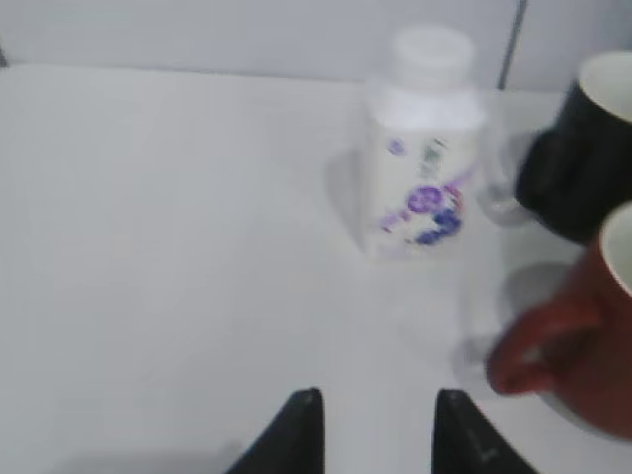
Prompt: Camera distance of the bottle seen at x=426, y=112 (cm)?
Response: Its depth is about 28.1 cm.

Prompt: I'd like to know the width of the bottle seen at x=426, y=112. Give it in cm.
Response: Probably around 5.6 cm.

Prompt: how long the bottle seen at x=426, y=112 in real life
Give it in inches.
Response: That's around 4.8 in.

